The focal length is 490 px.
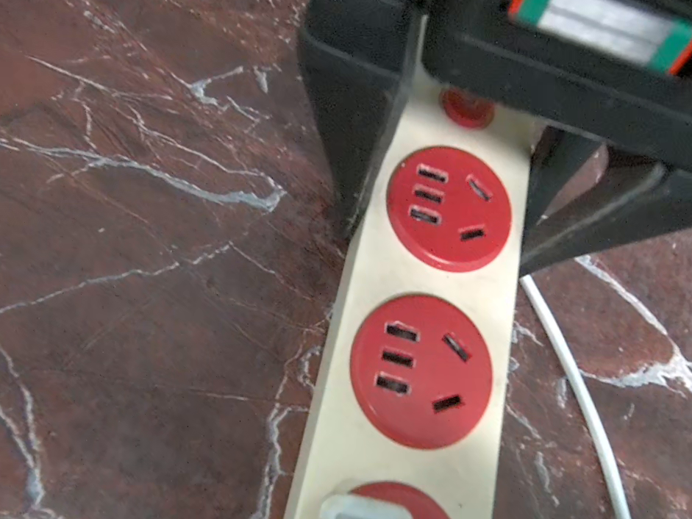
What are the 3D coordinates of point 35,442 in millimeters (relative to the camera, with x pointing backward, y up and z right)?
(-126, -44, -80)

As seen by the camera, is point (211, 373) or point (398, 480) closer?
point (398, 480)

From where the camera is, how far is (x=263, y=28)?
19.3 cm

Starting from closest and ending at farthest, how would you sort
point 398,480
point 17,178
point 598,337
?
point 398,480, point 17,178, point 598,337

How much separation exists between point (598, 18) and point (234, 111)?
0.125 meters

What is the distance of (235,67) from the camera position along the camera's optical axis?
184mm

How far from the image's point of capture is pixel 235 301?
0.151m

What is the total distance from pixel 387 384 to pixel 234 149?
95 millimetres

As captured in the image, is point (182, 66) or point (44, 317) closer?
point (44, 317)

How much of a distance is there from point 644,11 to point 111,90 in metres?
0.154

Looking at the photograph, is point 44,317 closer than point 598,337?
Yes

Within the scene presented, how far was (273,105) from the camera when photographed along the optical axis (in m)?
0.182

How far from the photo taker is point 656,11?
0.253ft

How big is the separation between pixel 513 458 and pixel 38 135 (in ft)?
0.575

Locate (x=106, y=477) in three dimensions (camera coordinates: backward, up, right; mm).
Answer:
(-126, -53, -62)

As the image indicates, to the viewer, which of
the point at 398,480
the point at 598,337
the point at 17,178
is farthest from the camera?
the point at 598,337

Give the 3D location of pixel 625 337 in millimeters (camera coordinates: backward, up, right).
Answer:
(-178, -27, 103)

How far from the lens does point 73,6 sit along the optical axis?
0.178 m

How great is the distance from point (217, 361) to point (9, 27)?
12.3cm

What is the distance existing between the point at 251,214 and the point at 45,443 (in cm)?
8.4

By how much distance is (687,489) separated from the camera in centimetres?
16.1

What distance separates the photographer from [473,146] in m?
0.145

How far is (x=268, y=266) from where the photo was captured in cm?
15.8
